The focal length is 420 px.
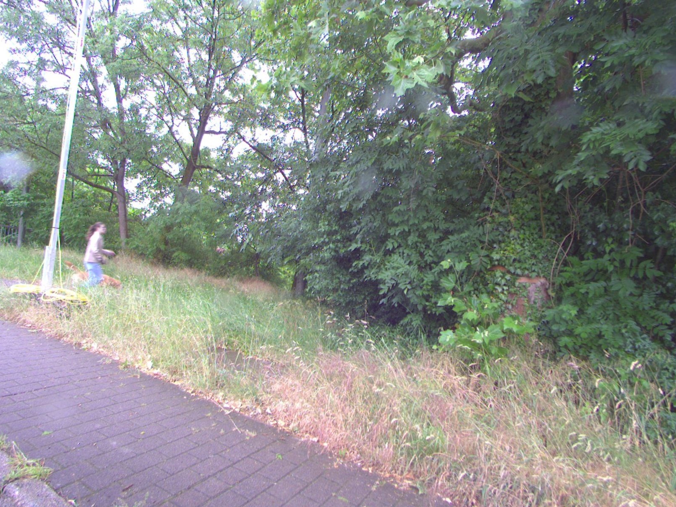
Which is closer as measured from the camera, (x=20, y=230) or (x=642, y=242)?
(x=642, y=242)

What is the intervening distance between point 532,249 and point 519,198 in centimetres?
51

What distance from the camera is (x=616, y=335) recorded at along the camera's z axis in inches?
145

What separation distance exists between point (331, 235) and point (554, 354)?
9.24 ft

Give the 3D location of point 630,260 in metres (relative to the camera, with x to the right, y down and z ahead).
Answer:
(2.48, 0.06, 3.67)

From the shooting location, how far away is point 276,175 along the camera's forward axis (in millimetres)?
15738

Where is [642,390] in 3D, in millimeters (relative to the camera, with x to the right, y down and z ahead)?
(2382, 1035, 3363)

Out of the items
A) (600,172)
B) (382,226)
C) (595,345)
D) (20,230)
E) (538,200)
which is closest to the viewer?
(600,172)

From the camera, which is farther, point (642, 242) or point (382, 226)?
point (382, 226)

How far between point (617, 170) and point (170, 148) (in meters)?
14.1

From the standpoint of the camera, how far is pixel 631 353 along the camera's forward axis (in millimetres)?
3591

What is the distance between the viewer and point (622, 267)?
3.79 meters

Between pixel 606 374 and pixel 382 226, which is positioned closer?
pixel 606 374

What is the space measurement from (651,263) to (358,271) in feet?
9.83

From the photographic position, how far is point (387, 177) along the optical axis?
4.44 metres

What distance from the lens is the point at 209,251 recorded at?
16.6 metres

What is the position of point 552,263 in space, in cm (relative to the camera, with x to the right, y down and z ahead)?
(212, 10, 424)

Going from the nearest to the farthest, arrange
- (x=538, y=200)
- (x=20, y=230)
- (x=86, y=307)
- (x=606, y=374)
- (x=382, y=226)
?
(x=606, y=374)
(x=538, y=200)
(x=382, y=226)
(x=86, y=307)
(x=20, y=230)

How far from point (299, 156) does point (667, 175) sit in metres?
3.68

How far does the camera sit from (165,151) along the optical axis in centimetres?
1625

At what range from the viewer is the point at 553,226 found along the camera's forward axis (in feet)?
13.9

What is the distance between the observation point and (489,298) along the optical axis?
4191 millimetres

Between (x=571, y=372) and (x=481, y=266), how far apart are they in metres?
1.19
